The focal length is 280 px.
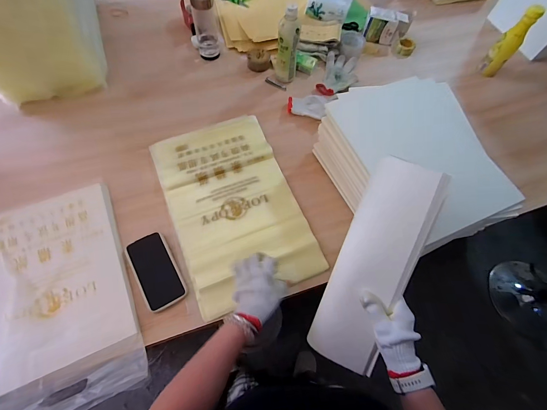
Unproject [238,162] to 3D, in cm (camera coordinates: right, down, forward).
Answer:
(-9.1, -10.9, 73.5)

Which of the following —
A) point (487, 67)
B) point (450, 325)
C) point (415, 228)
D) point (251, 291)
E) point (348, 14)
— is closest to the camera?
point (415, 228)

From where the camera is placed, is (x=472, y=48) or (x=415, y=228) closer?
(x=415, y=228)

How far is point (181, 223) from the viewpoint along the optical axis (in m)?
0.667

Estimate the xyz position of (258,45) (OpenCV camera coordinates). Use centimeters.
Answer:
(-4.8, -50.6, 90.1)

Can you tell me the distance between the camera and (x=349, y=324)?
49.7 cm

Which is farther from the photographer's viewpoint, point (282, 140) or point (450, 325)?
point (450, 325)

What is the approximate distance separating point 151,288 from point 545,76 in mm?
1310

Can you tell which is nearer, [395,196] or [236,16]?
[395,196]

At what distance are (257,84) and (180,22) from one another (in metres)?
0.372

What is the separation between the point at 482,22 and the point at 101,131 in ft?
4.586

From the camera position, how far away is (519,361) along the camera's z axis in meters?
1.312

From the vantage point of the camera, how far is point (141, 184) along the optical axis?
2.691 feet

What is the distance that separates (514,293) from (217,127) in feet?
5.326

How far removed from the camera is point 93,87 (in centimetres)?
81.1

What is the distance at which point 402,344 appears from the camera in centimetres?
43.8

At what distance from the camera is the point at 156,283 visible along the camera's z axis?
606mm

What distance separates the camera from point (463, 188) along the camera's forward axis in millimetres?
559

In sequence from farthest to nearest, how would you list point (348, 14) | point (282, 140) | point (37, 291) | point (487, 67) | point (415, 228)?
point (348, 14), point (487, 67), point (282, 140), point (37, 291), point (415, 228)

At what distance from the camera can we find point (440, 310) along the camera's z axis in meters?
1.447

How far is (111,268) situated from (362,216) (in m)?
0.531

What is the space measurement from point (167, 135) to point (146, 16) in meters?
0.491

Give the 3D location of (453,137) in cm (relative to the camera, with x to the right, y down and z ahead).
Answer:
(38.8, -14.5, 61.3)
